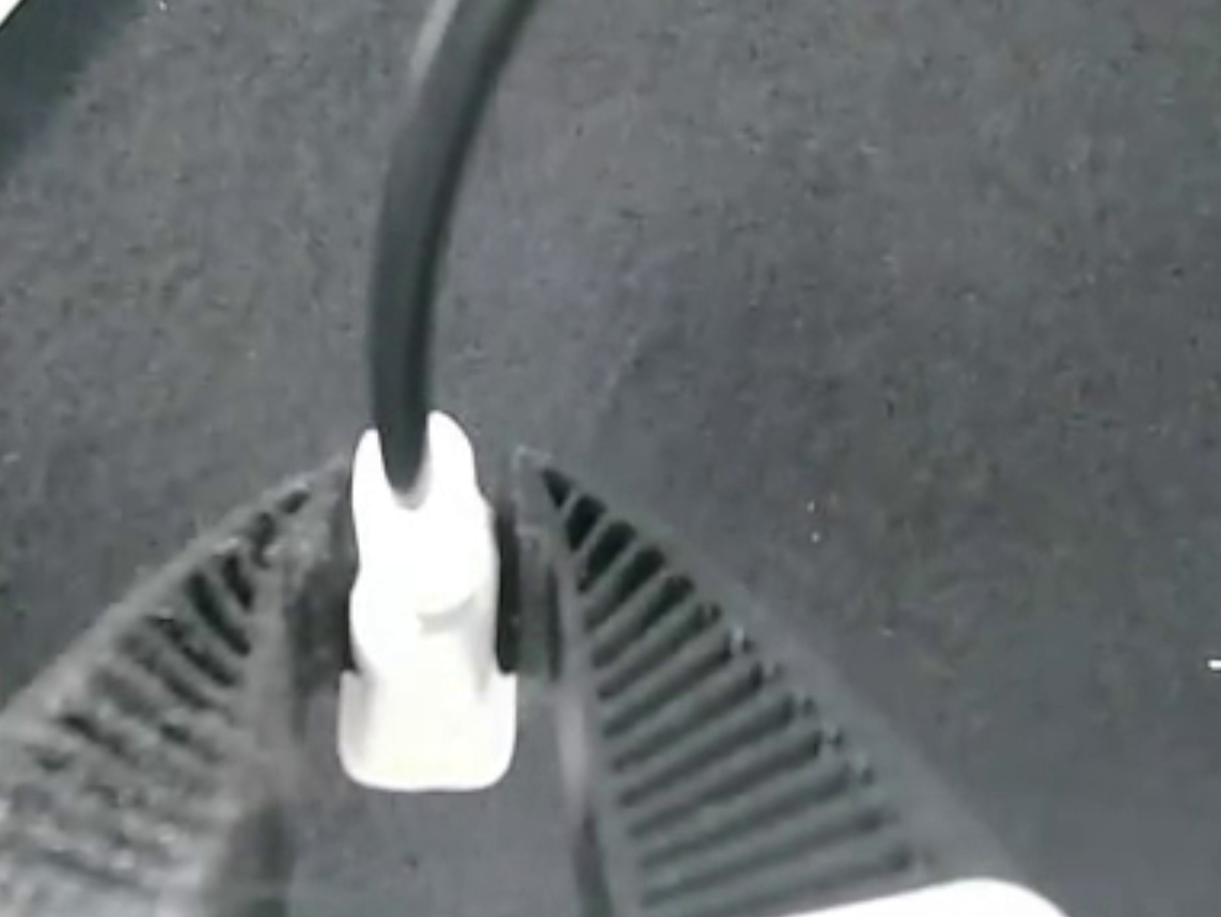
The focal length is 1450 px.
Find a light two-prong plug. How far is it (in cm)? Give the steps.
Position in the image: (411, 658)
Opposite edges: (350, 601), (495, 601)
Size in the image = 495 - 350 = 145 px
Actual size ≈ 1.2 cm
Distance = focal length * actual size / size in the image = 1450 * 1.2 / 145 = 12.0 cm
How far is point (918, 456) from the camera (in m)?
0.181
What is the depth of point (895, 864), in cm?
8.6
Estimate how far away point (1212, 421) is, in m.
0.181
